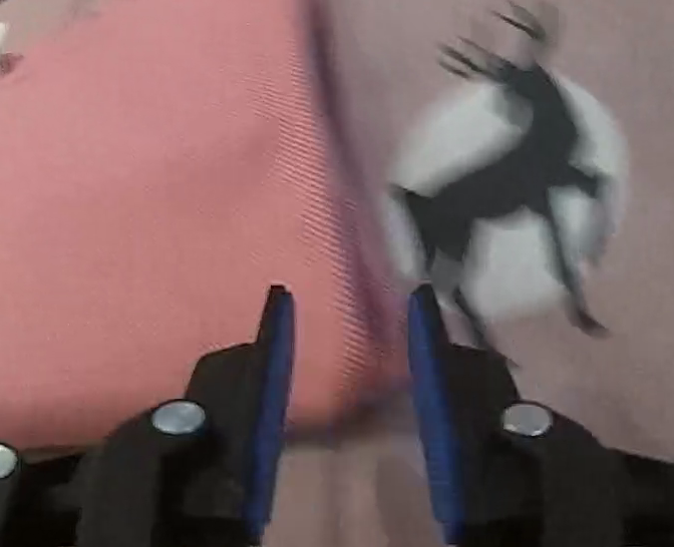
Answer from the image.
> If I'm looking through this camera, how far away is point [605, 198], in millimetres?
142 mm from the camera.
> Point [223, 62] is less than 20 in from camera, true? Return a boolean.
True
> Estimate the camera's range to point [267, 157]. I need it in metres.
That's 0.188 m.
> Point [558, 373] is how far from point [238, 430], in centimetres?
Around 8.2 cm, point to point.
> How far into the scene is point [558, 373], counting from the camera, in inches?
Roughly 5.3 in.
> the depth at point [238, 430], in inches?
Roughly 3.3 in.
